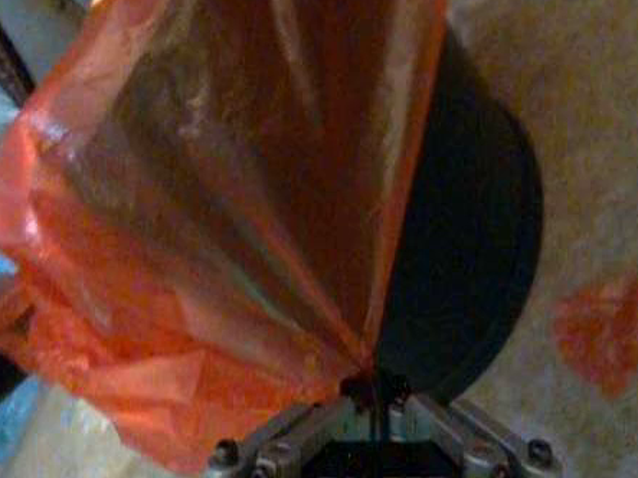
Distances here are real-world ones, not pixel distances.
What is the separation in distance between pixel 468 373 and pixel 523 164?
0.391ft

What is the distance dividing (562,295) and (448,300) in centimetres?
7.7

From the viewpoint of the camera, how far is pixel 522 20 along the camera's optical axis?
1.308 ft

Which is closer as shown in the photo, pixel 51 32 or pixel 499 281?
pixel 499 281

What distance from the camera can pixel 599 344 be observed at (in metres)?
0.272

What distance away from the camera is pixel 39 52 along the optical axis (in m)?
0.824

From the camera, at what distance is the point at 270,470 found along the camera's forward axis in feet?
0.422

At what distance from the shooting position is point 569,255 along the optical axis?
303 millimetres

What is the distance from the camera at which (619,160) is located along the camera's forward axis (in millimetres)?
299

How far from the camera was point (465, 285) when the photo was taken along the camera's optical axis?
0.967ft

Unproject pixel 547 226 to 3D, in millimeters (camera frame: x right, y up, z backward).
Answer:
(160, 6, -319)

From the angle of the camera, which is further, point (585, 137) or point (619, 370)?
point (585, 137)

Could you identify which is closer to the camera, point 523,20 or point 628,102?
point 628,102

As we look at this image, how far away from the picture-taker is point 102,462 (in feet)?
2.240

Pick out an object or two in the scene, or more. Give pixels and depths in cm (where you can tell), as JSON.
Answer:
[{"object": "stretched garbage bag", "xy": [206, 167]}, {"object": "trash bin", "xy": [475, 254], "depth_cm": 29.2}]

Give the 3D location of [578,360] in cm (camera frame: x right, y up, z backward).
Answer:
(15.9, -5.6, -27.8)

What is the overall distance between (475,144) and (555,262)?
3.42 inches

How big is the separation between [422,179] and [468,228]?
0.151ft
